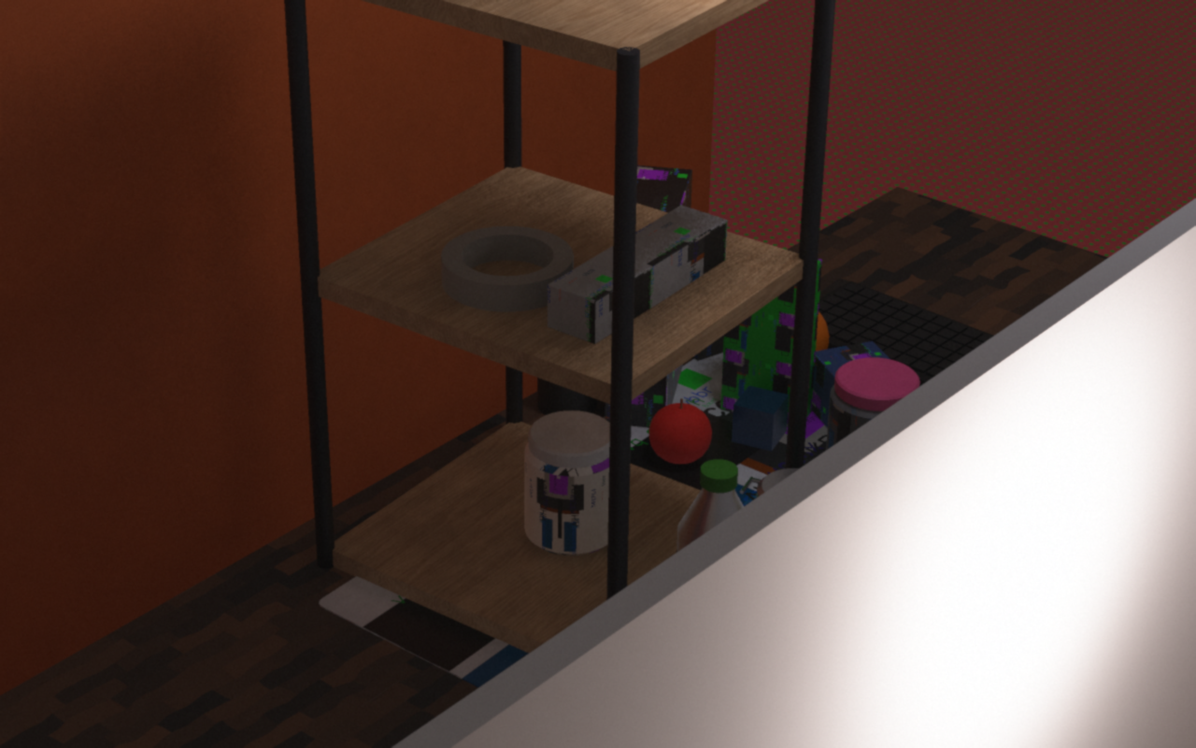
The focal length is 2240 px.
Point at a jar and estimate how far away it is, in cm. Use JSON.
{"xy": [567, 482], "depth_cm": 193.2}
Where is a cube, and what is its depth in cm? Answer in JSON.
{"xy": [760, 418], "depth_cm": 215.5}
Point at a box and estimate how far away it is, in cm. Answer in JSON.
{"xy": [658, 274], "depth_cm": 179.7}
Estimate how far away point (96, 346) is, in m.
2.175
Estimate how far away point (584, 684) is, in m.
1.068
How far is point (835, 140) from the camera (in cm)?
442.4
